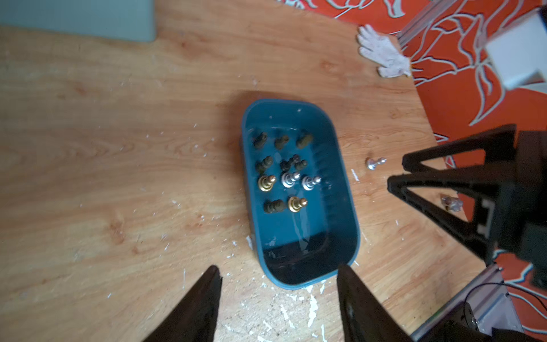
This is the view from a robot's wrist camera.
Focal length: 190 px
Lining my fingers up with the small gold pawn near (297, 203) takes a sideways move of 3.5 cm to the right.
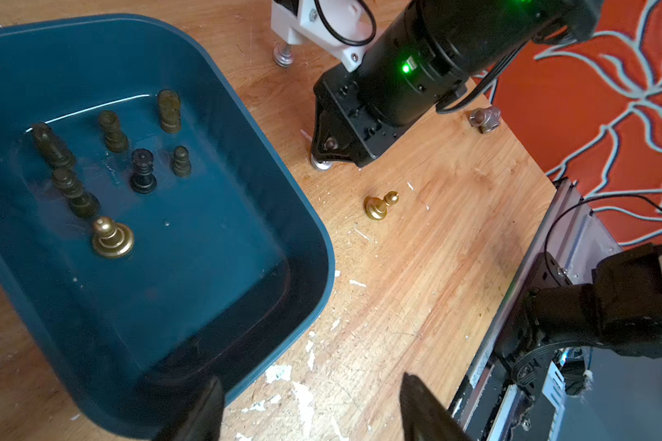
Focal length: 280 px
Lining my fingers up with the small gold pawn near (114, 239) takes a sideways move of 13.4 cm to the left.
